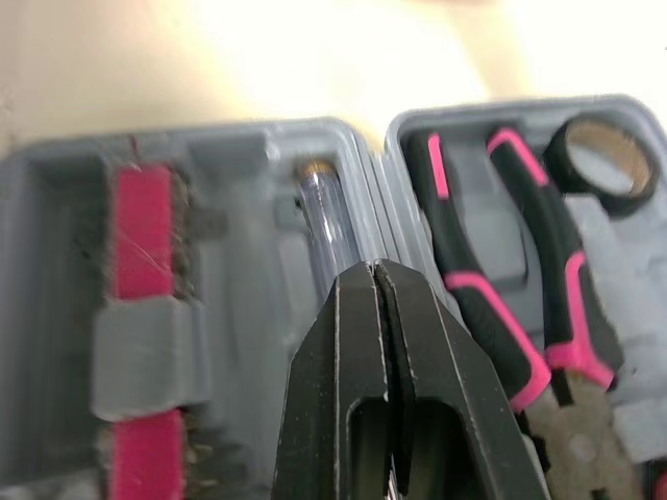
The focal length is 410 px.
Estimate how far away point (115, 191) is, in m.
0.122
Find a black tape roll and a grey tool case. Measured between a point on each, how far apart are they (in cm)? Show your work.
Black tape roll: pixel (591, 132), depth: about 15.7 cm
Grey tool case: pixel (251, 276), depth: about 13.1 cm
Offset in the image plane: about 13.8 cm
Depth offset = 15.7 - 13.1 = 2.6 cm
Total distance = sqrt(offset in the image plane^2 + depth offset^2) = sqrt(13.8^2 + 2.6^2) = 14.0 cm
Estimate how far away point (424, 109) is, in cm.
14.7
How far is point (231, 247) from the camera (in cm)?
13.3
